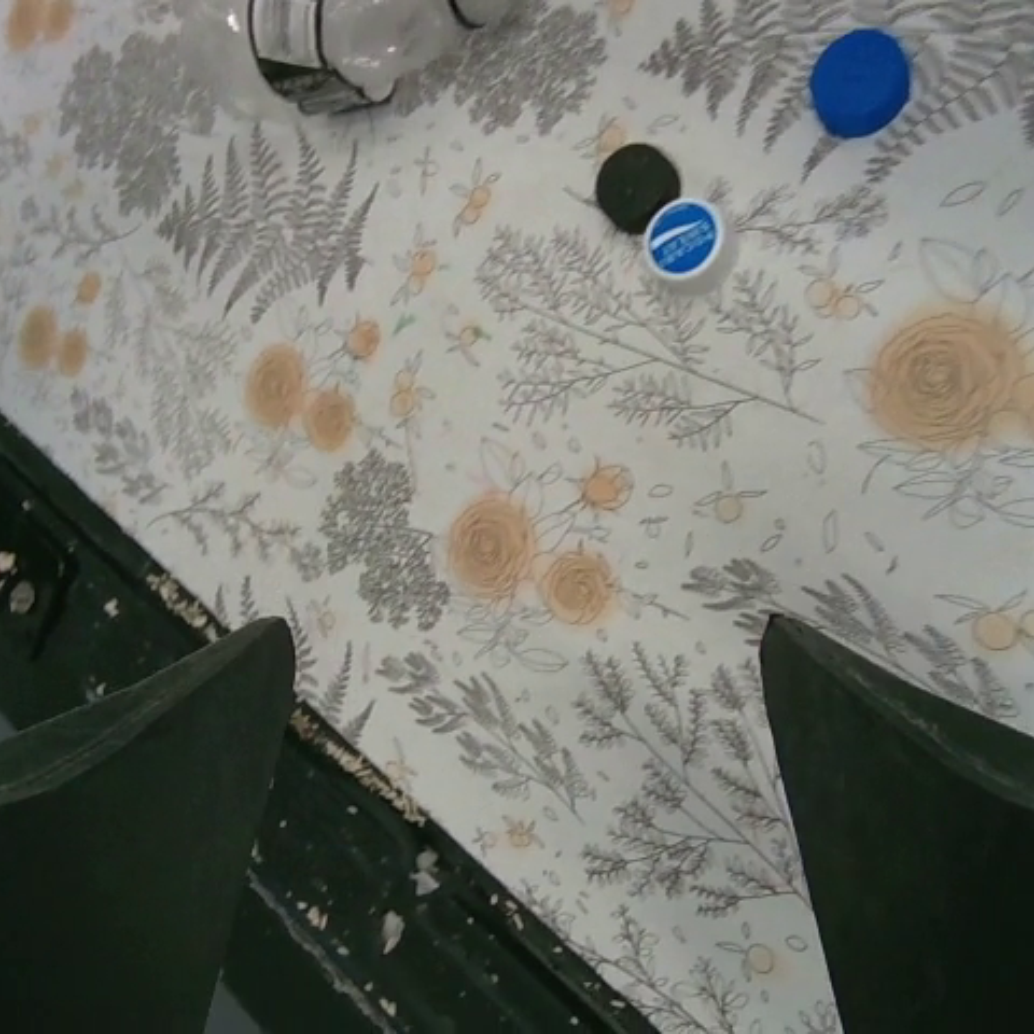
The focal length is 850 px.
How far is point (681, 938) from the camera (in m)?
0.29
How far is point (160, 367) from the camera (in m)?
0.45
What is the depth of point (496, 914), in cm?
33.0
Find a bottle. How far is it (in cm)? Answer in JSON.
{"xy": [330, 54], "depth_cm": 32.8}
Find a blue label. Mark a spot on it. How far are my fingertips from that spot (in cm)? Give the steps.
Where the fingertips would meet: at (527, 635), depth ~ 14.9 cm
Blue label: at (686, 231), depth ~ 28.8 cm
Ahead = object depth - fingertip depth = 28.8 - 14.9 = 13.9 cm
Right of the fingertips ~ 5.3 cm
Down from the fingertips ~ -12.0 cm
Distance = sqrt(ahead**2 + right**2 + down**2) = sqrt(13.9**2 + 5.3**2 + (-12.0)**2) = 19.1 cm
